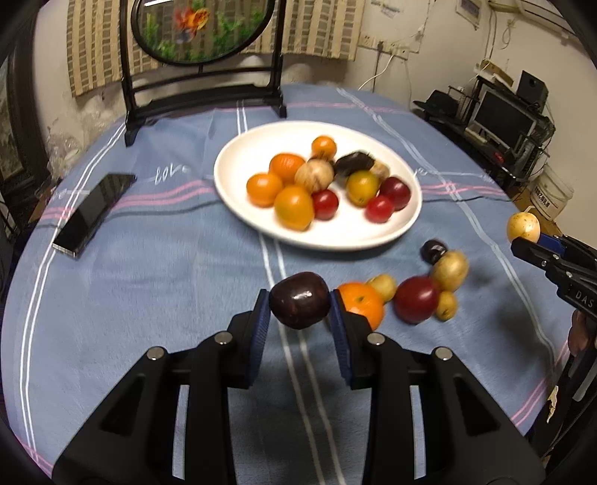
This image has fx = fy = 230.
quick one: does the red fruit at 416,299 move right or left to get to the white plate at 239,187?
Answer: left
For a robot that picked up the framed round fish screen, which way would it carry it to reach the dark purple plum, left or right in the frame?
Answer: right
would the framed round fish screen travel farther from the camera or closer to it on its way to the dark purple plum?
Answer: closer
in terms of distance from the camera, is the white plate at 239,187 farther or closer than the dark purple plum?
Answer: farther
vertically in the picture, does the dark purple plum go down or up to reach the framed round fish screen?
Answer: up
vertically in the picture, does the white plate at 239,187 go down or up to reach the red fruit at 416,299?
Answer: down
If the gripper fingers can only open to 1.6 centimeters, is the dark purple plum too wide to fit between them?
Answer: yes
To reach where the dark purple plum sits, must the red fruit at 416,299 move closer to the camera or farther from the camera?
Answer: closer
